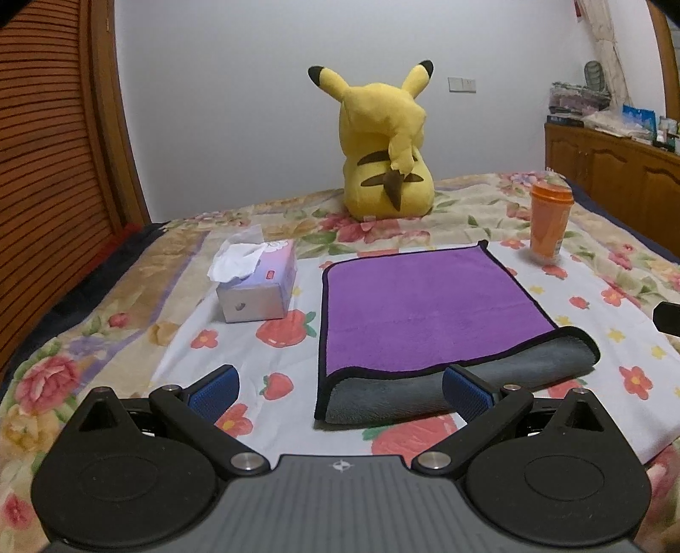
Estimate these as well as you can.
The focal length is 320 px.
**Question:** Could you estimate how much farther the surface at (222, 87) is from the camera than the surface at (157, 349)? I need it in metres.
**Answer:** Depth-wise, the surface at (222, 87) exceeds the surface at (157, 349) by 1.0m.

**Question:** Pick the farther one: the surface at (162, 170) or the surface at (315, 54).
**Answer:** Checking the surface at (162, 170) against the surface at (315, 54), the farther from the camera turns out to be the surface at (162, 170).

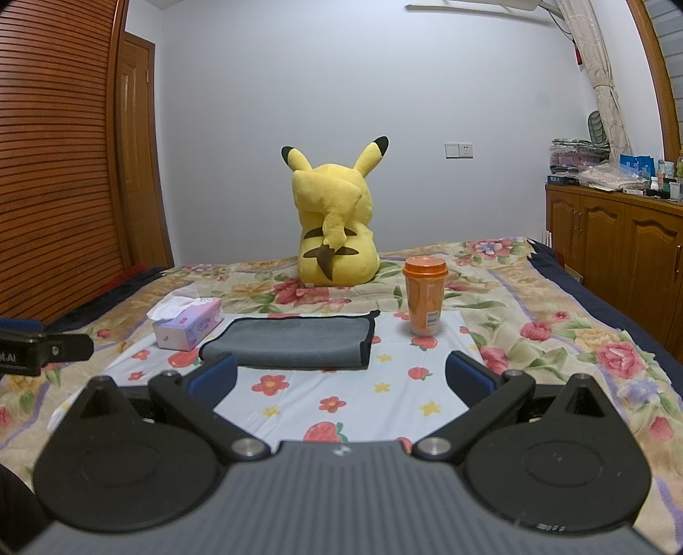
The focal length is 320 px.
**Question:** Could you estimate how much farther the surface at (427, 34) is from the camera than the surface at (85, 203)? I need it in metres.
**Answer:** Depth-wise, the surface at (427, 34) exceeds the surface at (85, 203) by 0.7m.

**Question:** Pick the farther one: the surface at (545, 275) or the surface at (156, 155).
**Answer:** Checking the surface at (545, 275) against the surface at (156, 155), the farther from the camera turns out to be the surface at (156, 155).

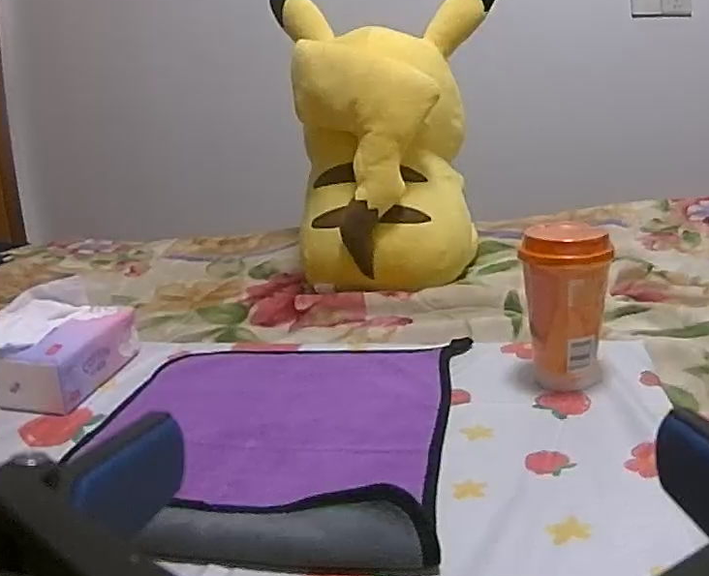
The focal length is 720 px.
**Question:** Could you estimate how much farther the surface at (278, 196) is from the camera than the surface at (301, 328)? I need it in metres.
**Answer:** Depth-wise, the surface at (278, 196) exceeds the surface at (301, 328) by 1.2m.

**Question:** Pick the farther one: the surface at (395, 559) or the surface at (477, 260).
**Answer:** Checking the surface at (395, 559) against the surface at (477, 260), the farther from the camera turns out to be the surface at (477, 260).

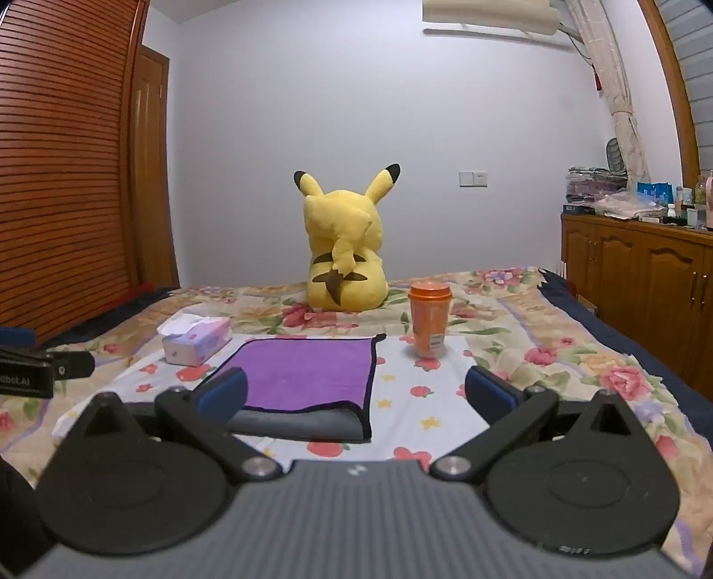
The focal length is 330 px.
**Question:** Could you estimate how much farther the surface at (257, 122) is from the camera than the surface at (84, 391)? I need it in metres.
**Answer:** Depth-wise, the surface at (257, 122) exceeds the surface at (84, 391) by 1.3m.

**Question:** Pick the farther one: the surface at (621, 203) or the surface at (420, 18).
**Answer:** Checking the surface at (621, 203) against the surface at (420, 18), the farther from the camera turns out to be the surface at (420, 18).

